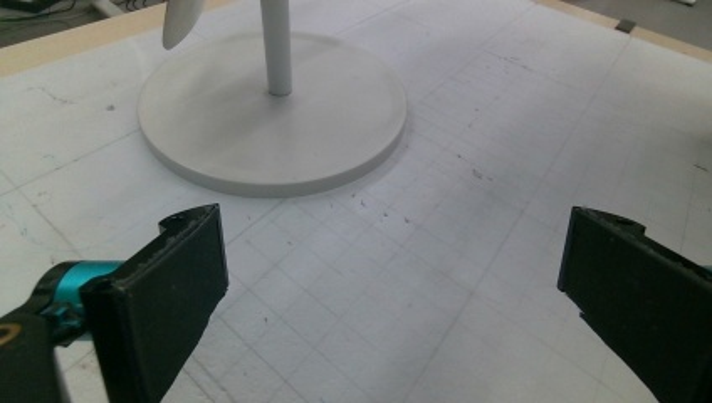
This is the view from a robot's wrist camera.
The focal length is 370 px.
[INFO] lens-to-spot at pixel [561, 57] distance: 40.5 centimetres
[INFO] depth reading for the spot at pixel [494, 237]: 23.2 centimetres
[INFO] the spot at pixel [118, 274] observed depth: 6.2 centimetres
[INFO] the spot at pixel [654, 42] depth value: 48.0 centimetres
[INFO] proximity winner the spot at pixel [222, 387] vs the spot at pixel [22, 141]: the spot at pixel [222, 387]
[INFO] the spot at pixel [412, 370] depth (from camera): 17.5 centimetres
